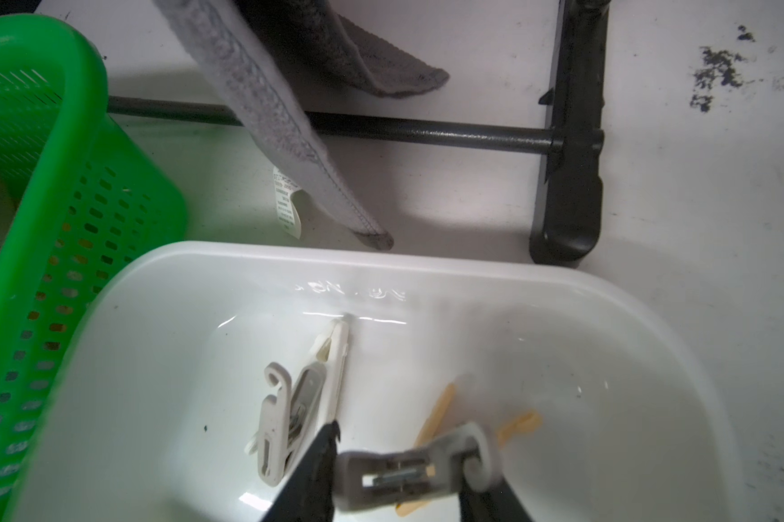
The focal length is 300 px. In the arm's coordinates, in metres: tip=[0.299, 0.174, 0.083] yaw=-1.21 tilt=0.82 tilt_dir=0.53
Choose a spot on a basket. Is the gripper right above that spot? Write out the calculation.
Basket: at (102, 208)
Going straight down, the gripper lands at: (397, 438)
Gap right in the image ~ -0.145 m
Gap up in the image ~ 0.088 m
Image right, in the arm's axes = (cos(yaw), sin(yaw)) = (cos(-1.21), sin(-1.21)) = (0.353, -0.936)
Image up, in the arm's axes = (-sin(yaw), cos(yaw)) = (0.936, 0.353)
Move = gap right * image right + gap up * image up = -0.145 * (0.353, -0.936) + 0.088 * (0.936, 0.353) = (0.031, 0.167) m
New position = tip + move = (0.299, 0.174) + (0.031, 0.167) = (0.330, 0.341) m
Length of the move = sqrt(0.031**2 + 0.167**2) = 0.170 m
Lined up (within 0.02 m)? 0.170 >= 0.02, so no
